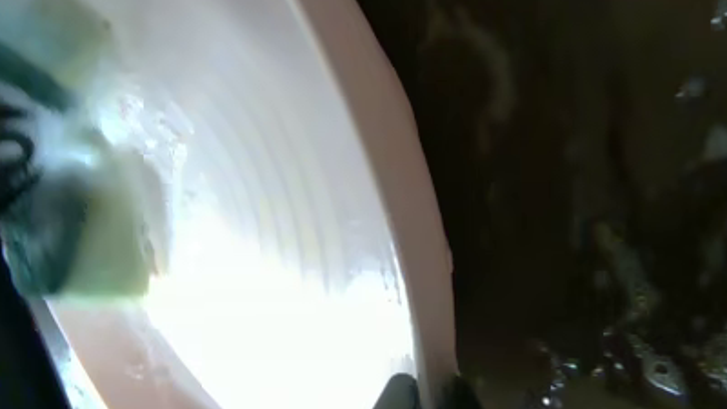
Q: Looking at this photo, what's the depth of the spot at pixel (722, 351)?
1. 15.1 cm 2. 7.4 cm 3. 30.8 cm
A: 2. 7.4 cm
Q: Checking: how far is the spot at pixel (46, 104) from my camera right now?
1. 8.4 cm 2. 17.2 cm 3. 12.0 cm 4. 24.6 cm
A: 2. 17.2 cm
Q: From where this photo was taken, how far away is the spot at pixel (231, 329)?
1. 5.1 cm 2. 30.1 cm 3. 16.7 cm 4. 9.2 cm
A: 3. 16.7 cm
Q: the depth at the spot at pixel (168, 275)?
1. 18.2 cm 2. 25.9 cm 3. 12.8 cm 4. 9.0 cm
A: 1. 18.2 cm
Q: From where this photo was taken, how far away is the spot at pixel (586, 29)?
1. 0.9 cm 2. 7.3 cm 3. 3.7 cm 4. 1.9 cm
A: 2. 7.3 cm
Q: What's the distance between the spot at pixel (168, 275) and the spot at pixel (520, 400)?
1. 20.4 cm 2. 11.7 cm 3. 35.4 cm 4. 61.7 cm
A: 2. 11.7 cm
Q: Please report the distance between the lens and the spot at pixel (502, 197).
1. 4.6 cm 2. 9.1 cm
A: 2. 9.1 cm
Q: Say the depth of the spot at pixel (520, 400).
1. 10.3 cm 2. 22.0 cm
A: 1. 10.3 cm
